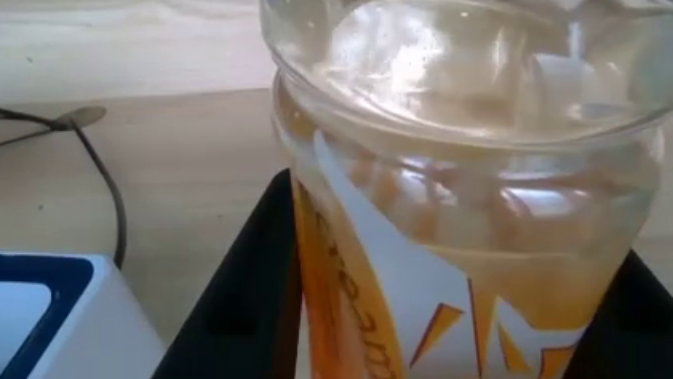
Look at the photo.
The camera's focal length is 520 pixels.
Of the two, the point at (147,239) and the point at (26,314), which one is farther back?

the point at (147,239)

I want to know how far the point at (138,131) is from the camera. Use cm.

45.1 centimeters

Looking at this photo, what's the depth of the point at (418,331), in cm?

8.0 centimeters

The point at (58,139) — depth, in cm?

46.0 centimeters

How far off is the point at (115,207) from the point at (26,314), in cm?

16.2 centimeters

